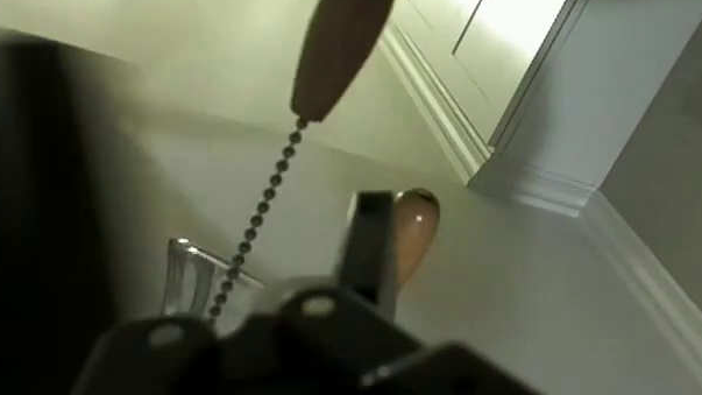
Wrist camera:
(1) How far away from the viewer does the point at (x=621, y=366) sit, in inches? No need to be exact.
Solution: Close to 56 in.
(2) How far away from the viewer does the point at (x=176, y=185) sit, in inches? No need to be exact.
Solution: Close to 52 in.
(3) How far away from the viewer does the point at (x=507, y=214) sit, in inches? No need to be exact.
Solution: Close to 70 in.
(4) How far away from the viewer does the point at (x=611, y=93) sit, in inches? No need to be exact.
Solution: Close to 71 in.
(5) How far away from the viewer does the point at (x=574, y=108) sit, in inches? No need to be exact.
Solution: Close to 71 in.
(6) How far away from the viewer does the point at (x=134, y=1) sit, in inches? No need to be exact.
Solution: Close to 75 in.
